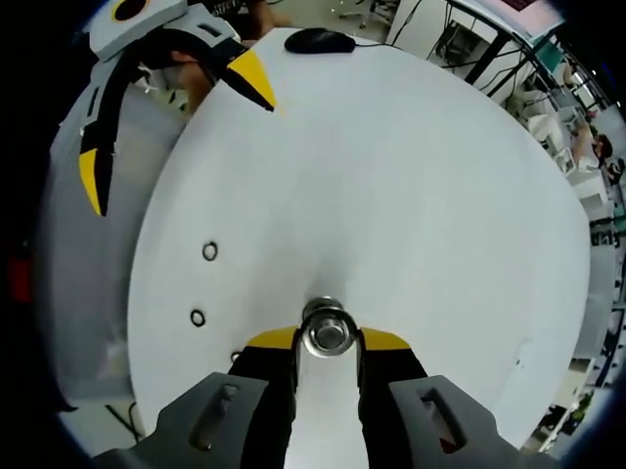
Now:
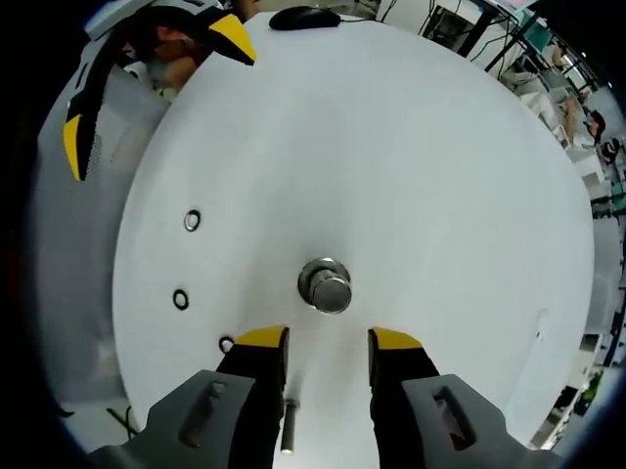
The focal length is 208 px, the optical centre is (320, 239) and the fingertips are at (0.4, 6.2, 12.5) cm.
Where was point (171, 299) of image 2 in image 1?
[188, 317]
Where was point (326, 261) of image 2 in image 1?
[328, 299]
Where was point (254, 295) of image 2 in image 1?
[265, 319]
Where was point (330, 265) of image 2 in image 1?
[331, 301]
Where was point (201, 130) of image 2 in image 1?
[216, 158]
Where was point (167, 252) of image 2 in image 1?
[185, 275]
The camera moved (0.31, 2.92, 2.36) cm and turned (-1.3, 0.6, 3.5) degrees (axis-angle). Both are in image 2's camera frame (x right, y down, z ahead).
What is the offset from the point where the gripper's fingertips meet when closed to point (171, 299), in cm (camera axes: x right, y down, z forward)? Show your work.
Same point in image 1: (188, 317)
Lens distortion: too large to triangulate
Depth by eye ≈ 14.5 cm
Right of the camera ≈ -13.3 cm
Down from the camera ≈ 5.4 cm
From the fingertips = (right, down, depth) - fingertips = (-13.3, 5.4, 14.5) - (0.4, 6.2, 12.5) = (-13.7, -0.8, 2.0) cm
If I closed now, would that point be between the fingertips? no
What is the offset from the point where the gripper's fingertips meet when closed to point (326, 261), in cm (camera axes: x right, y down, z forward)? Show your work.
Same point in image 1: (328, 299)
Lens distortion: too large to triangulate
Depth by eye ≈ 14.7 cm
Right of the camera = (x - centre x) * depth / focal length = (326 - 320) * 14.7 / 208 = 0.4 cm
Down from the camera = (y - centre y) * depth / focal length = (261 - 239) * 14.7 / 208 = 1.6 cm
From the fingertips = (right, down, depth) - fingertips = (0.4, 1.6, 14.7) - (0.4, 6.2, 12.5) = (0.0, -4.6, 2.2) cm
If I closed now, would that point be between the fingertips? no
